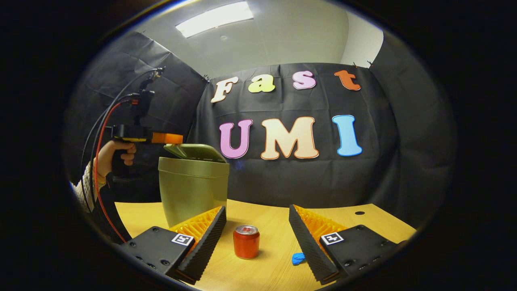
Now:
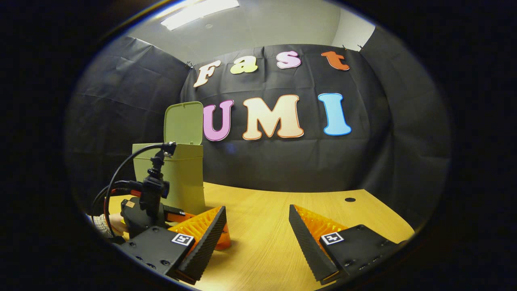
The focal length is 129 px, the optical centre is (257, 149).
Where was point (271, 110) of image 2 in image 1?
[289, 131]
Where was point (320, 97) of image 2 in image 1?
[334, 119]
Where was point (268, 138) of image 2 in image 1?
[285, 158]
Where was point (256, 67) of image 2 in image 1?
[273, 86]
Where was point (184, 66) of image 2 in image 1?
[201, 79]
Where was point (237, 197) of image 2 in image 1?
[253, 212]
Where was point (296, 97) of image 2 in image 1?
[312, 119]
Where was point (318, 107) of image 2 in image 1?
[332, 129]
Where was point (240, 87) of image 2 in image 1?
[258, 106]
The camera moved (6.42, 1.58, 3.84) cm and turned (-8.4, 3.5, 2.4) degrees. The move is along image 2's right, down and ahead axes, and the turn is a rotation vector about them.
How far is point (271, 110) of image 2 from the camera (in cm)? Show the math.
Same point in image 1: (289, 131)
Lens distortion: too large to triangulate
Estimated depth: about 78.7 cm
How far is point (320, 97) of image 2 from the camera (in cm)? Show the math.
Same point in image 1: (334, 119)
Lens distortion: too large to triangulate
Estimated depth: about 68.7 cm
